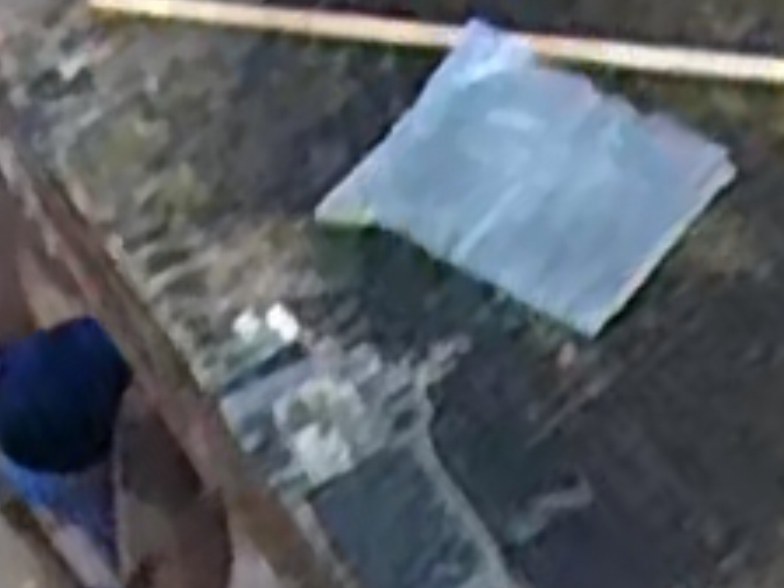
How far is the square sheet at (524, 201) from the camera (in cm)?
50.3
